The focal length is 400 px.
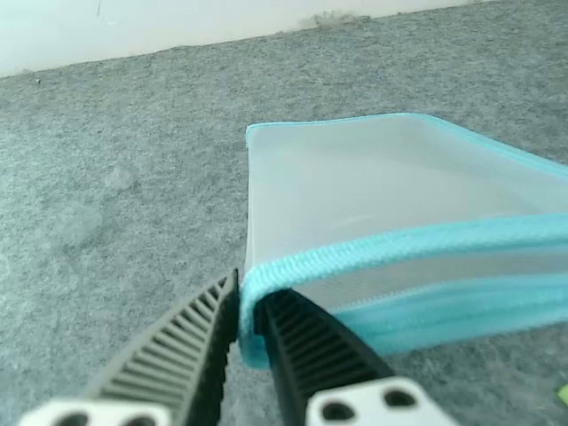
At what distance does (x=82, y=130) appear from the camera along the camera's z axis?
0.345m

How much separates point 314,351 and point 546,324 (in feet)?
0.495

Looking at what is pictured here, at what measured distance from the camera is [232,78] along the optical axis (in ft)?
1.229

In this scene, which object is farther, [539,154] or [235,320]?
[539,154]

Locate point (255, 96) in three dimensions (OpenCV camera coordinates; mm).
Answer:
(-24, -103, 350)

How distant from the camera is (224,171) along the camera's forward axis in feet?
0.954

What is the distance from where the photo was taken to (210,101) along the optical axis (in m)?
0.353

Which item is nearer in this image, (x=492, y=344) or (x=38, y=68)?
(x=492, y=344)

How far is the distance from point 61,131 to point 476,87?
34.6 centimetres

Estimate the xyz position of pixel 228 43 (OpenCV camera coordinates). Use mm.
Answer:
(-57, -181, 423)

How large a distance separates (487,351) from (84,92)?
1.285ft

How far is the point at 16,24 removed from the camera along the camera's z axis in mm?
420

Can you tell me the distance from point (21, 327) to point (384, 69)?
12.95 inches

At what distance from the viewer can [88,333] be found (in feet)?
0.721

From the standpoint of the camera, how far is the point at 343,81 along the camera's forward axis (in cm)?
34.9

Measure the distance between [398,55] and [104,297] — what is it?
1.023ft

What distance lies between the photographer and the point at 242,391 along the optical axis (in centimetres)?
19.1

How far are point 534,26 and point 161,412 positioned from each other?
44.1 cm

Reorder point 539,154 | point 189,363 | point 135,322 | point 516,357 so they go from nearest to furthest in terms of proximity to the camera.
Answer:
point 189,363 < point 516,357 < point 135,322 < point 539,154

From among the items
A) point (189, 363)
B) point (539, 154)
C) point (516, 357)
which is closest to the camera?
point (189, 363)

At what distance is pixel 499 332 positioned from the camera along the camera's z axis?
18.9 centimetres

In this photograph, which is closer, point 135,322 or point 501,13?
point 135,322

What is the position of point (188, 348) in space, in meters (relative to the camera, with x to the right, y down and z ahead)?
(-0.021, 0.030, 0.091)
